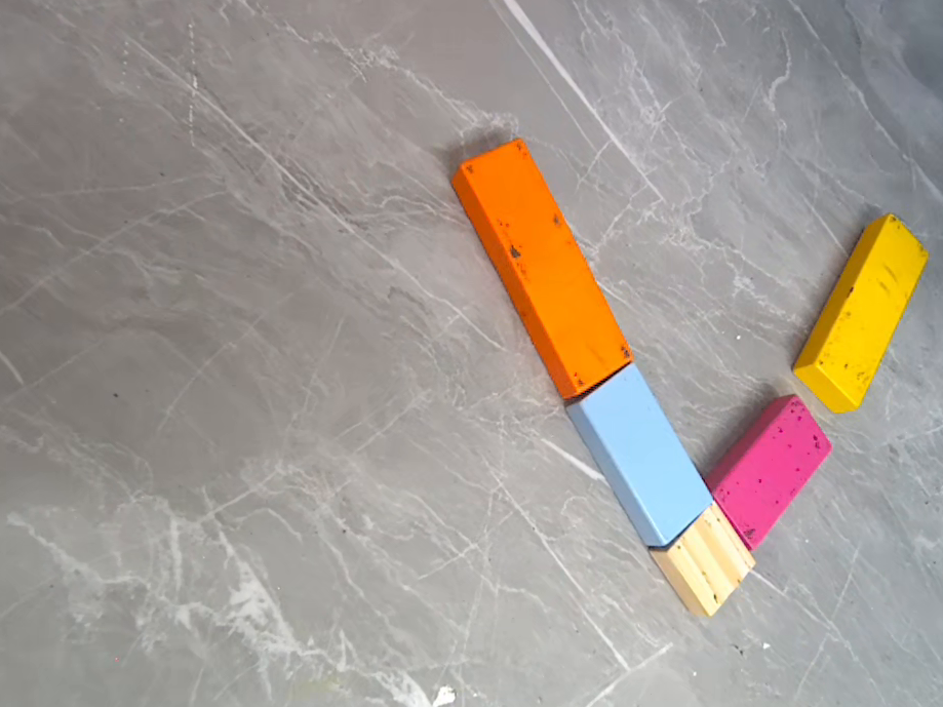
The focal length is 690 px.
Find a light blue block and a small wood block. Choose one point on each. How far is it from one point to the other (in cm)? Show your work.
Light blue block: pixel (629, 436), depth: about 25.6 cm
Small wood block: pixel (513, 209), depth: about 25.2 cm
Difference across the image: about 8.9 cm
Depth difference = 25.6 - 25.2 = 0.4 cm
Straight-line distance = sqrt(difference across the image^2 + depth difference^2) = sqrt(8.9^2 + 0.4^2) = 8.9 cm
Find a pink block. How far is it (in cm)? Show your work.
Pixel: (765, 470)
Opposite edges: (737, 442), (797, 493)
Span in the image = sqrt((797 - 737)^2 + (493 - 442)^2) = 79 px
Physical span: about 3.2 cm
Depth = focal length * physical span / span in the image = 690 * 3.2 / 79 = 27.9 cm
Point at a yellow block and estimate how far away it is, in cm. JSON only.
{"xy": [848, 342], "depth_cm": 30.5}
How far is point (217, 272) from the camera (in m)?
0.224
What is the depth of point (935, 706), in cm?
31.5
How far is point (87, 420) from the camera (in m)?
0.205
